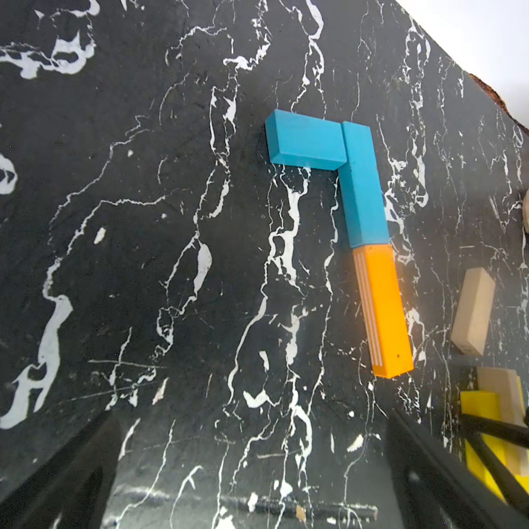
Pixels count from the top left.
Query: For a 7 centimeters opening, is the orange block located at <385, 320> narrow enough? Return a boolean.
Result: true
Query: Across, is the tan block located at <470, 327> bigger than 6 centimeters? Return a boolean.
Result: false
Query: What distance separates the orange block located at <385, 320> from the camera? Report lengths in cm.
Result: around 21.0 centimeters
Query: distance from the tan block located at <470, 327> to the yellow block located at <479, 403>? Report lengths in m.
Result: around 0.057 meters
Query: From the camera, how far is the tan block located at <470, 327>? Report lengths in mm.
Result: around 254 millimeters
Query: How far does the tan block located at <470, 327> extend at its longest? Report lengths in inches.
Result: around 3.1 inches
